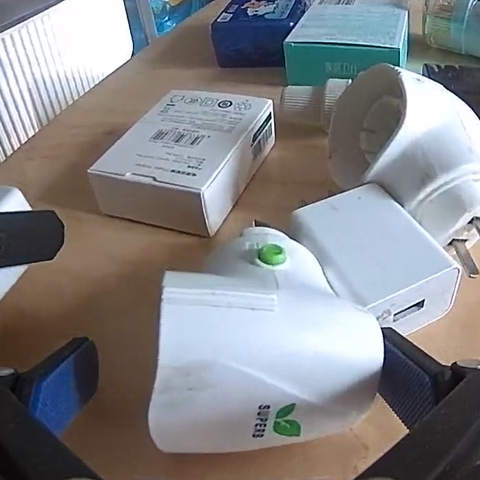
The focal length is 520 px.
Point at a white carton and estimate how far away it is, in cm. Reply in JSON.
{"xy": [182, 167], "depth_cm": 20.1}
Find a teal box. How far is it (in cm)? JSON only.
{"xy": [346, 34], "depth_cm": 28.3}
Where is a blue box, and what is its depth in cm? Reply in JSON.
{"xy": [254, 24], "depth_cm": 31.3}
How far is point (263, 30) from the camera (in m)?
0.313
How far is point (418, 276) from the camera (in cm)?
14.0
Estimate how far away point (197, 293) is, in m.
0.113
